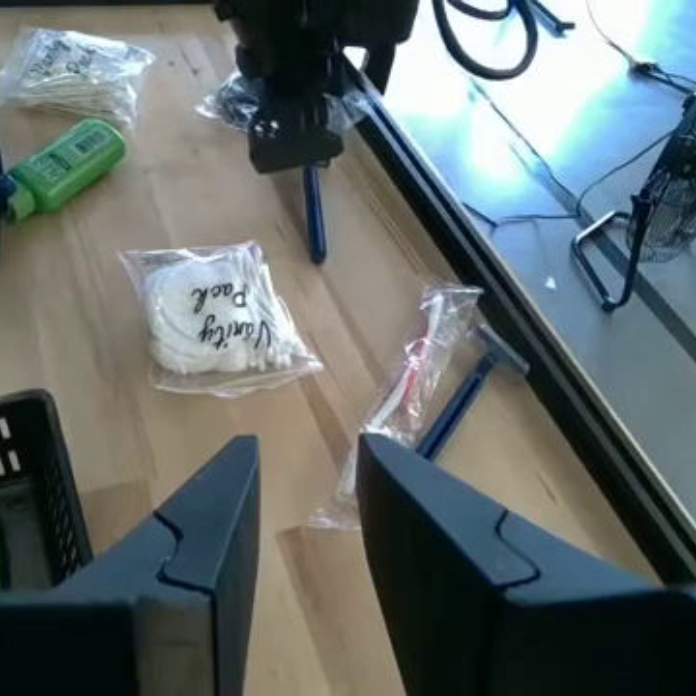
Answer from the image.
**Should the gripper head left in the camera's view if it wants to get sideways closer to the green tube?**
yes

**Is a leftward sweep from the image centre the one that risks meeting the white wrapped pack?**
yes

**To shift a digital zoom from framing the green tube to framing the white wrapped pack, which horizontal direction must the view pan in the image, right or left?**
right

